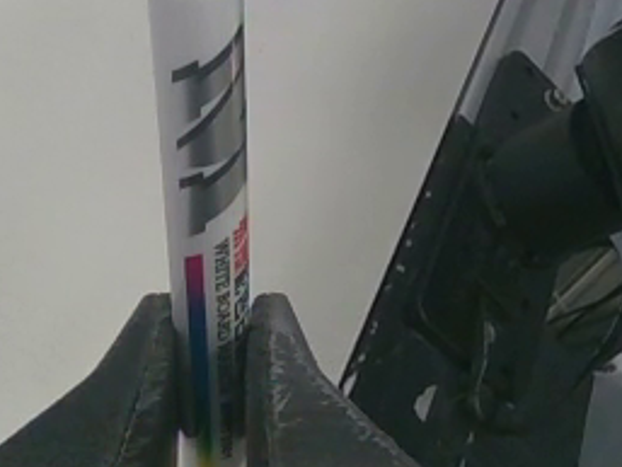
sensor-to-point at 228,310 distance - 12cm
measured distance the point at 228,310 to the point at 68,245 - 22cm
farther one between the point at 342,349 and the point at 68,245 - the point at 342,349
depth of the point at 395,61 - 48cm
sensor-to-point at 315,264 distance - 39cm
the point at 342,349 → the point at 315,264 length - 4cm
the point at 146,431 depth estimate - 10cm
